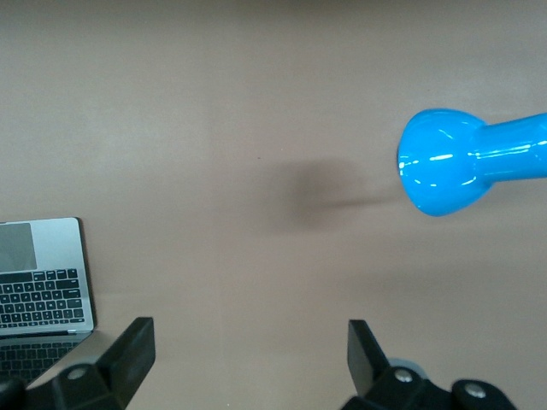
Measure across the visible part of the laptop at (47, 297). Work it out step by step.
Physical size ≈ 24.4 cm
Edge pixels: (47, 219), (47, 369)
Size in the image = 369 − 219 = 150 px
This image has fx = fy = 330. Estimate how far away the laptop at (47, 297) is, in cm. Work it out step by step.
Distance from the camera = focal length × physical size / size in the image = 330 × 24.4 / 150 = 53.7 cm
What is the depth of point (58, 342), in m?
0.575
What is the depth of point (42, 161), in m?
0.574
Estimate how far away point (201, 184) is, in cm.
57.8
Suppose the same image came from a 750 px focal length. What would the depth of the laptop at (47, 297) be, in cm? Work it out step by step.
Distance from the camera = focal length × physical size / size in the image = 750 × 24.4 / 150 = 122.0 cm
